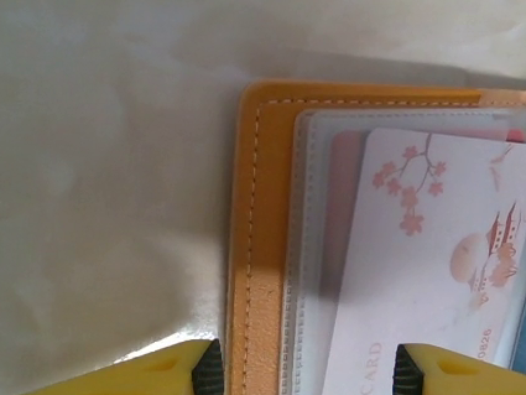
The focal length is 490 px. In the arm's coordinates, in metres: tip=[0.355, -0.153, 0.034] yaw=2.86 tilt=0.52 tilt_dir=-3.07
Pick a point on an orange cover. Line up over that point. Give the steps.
Orange cover: at (272, 105)
Where the gripper would land: (281, 332)
Error right in the image ≈ -0.001 m
Error up in the image ≈ 0.048 m
Image right, in the arm's axes = (cos(yaw), sin(yaw)) = (cos(2.86), sin(2.86)) = (-0.961, 0.278)
Image up, in the arm's axes = (-sin(yaw), cos(yaw)) = (-0.278, -0.961)
Move = error right × image right + error up × image up = -0.001 × (-0.961, 0.278) + 0.048 × (-0.278, -0.961) = (-0.012, -0.046) m
Target = tip + move = (0.355, -0.153) + (-0.012, -0.046) = (0.343, -0.199) m
Distance to move = √((-0.012)² + (-0.046)²) = 0.048 m
Lined up to begin with (within 0.02 m)? 0.048 ≥ 0.02, so no
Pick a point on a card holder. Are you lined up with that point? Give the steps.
Card holder: at (267, 214)
Where the gripper would land: (281, 332)
Error right in the image ≈ -0.002 m
Error up in the image ≈ 0.026 m
Image right, in the arm's axes = (cos(yaw), sin(yaw)) = (cos(2.86), sin(2.86)) = (-0.961, 0.278)
Image up, in the arm's axes = (-sin(yaw), cos(yaw)) = (-0.278, -0.961)
Move = error right × image right + error up × image up = -0.002 × (-0.961, 0.278) + 0.026 × (-0.278, -0.961) = (-0.005, -0.026) m
Target = tip + move = (0.355, -0.153) + (-0.005, -0.026) = (0.350, -0.179) m
Distance to move = √((-0.005)² + (-0.026)²) = 0.026 m
Lined up (within 0.02 m)? 0.026 ≥ 0.02, so no
